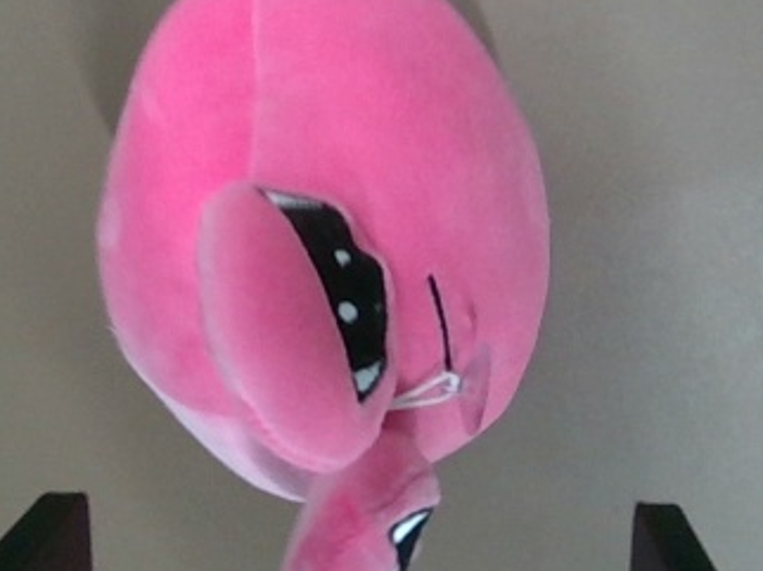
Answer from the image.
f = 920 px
Cropping slivers off the image's lower edge, which object is lost sooner, the ear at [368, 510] or the pink toy?
Answer:
the ear
Taking image rows numbered from the top, is the row of the pink toy minus the row of the ear positive or negative?
Answer:
negative
